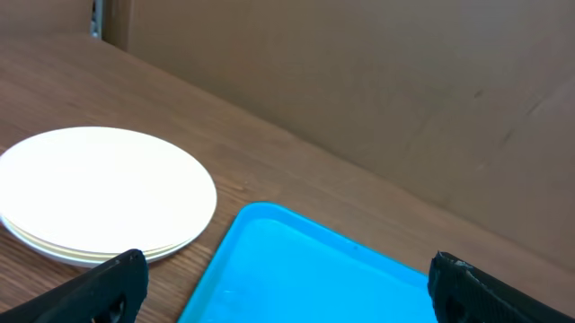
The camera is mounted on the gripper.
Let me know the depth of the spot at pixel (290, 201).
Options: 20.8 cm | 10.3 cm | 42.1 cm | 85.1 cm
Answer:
42.1 cm
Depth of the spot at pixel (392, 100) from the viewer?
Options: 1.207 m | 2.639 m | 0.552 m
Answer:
0.552 m
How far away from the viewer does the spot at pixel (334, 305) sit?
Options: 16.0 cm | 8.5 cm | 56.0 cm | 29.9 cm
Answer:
29.9 cm
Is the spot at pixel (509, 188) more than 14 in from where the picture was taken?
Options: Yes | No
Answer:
Yes
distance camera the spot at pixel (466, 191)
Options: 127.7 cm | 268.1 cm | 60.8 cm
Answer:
60.8 cm
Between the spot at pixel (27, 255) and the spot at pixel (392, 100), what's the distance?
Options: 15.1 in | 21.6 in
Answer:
21.6 in
